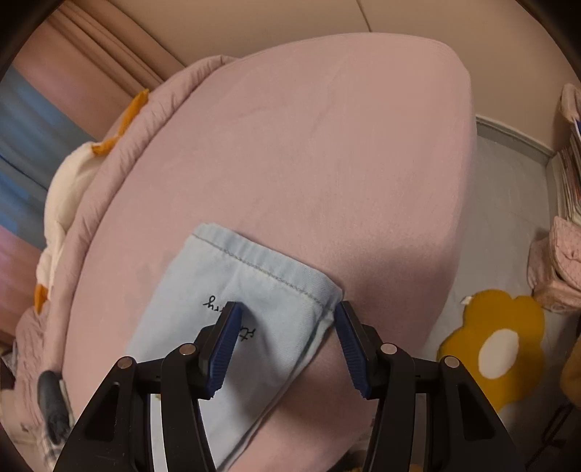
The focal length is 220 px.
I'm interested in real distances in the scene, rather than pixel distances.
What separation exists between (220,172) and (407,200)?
0.594ft

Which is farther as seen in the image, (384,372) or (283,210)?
(283,210)

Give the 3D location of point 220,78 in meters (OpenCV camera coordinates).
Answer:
(-0.165, -0.413, 0.407)

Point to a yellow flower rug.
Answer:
[494,348]

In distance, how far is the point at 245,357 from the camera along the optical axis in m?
0.125

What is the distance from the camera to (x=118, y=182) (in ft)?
1.494

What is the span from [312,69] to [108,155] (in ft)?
2.174

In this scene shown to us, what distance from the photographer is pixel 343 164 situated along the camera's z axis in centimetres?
15.5

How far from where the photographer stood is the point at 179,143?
12.73 inches

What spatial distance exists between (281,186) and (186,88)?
607 millimetres

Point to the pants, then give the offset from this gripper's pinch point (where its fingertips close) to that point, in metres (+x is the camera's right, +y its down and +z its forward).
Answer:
(254, 280), offset (-0.023, -0.017, 0.009)

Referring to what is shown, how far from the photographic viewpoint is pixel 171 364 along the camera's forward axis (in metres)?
0.065

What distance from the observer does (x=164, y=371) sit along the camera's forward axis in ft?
0.201

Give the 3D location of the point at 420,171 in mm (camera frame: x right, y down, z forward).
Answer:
(89, -53, 128)

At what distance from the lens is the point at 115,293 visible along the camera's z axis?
259 millimetres

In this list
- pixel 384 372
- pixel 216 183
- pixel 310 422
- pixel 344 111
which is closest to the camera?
pixel 384 372

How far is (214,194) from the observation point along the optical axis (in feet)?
0.683

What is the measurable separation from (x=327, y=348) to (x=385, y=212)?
8.8 centimetres
